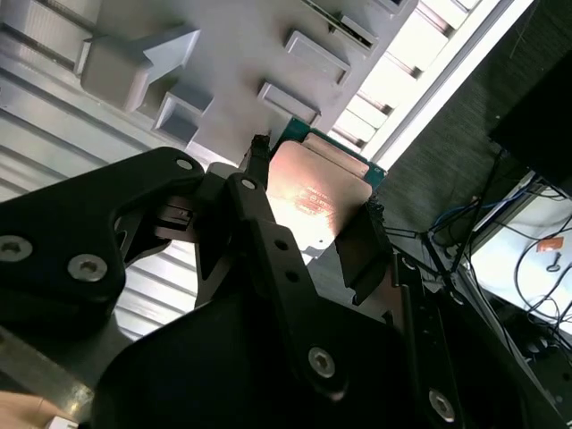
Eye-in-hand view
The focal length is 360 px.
Weighing pixel (555, 37) against pixel (393, 122) for camera distance, the nearer is pixel (393, 122).
Straight-line distance, pixel (242, 52) to pixel (393, 122): 15.3 cm.
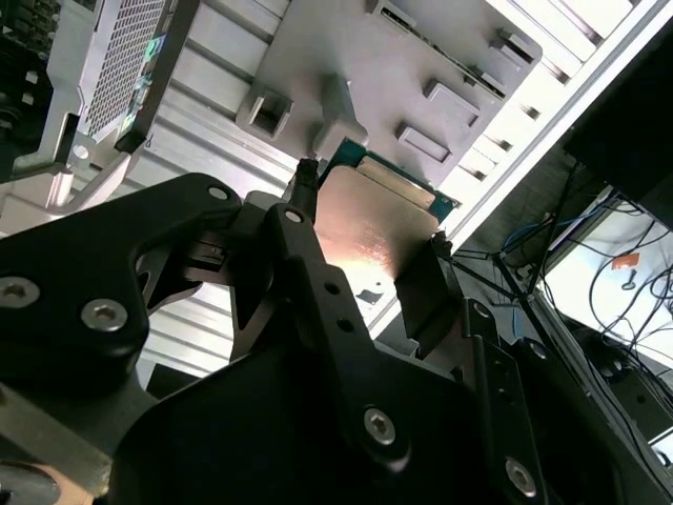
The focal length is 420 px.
Weighing pixel (471, 55) against pixel (385, 227) for camera distance, the nearer is pixel (385, 227).
Straight-line distance, pixel (111, 161) to pixel (471, 55): 32.6 cm.
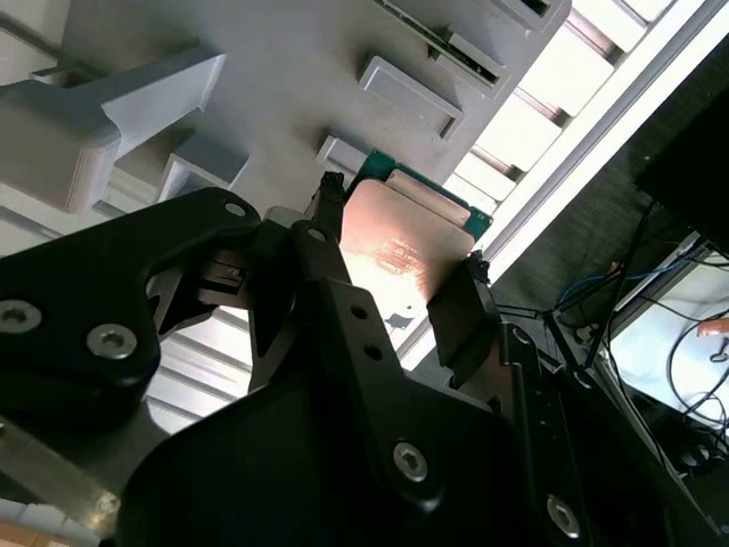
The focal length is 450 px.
Weighing pixel (76, 22) against pixel (688, 354) for camera distance, the nearer is pixel (76, 22).
Straight-line distance, pixel (531, 309) to pixel (254, 321): 125.4 cm.
